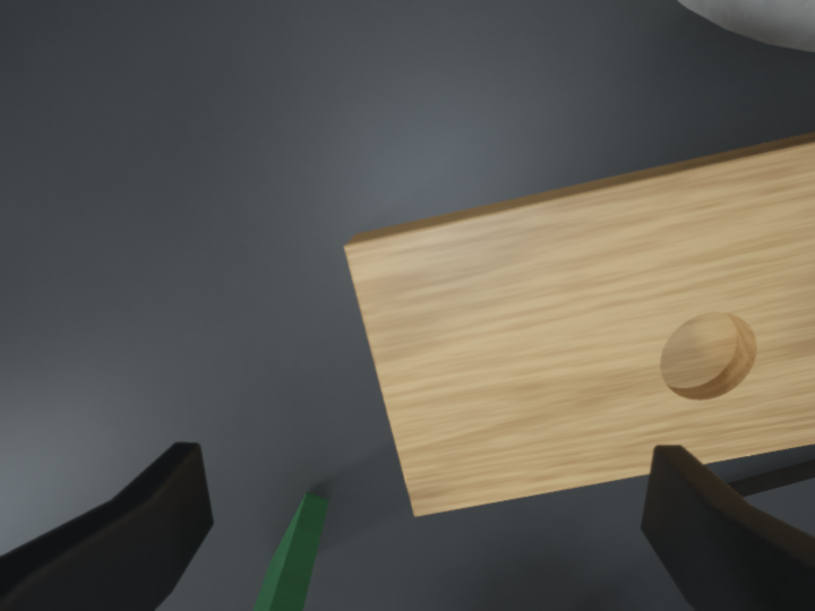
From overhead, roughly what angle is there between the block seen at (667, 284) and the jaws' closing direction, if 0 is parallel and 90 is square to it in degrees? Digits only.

11

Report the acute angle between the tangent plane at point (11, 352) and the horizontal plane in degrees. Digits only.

0

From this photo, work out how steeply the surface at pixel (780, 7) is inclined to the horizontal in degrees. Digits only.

80

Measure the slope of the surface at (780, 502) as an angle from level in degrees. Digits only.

0

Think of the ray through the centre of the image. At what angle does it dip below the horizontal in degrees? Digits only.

74

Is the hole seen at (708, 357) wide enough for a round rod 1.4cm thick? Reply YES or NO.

YES

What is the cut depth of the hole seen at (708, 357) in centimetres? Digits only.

0.7

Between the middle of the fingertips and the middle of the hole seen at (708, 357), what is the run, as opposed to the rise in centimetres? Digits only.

7.7

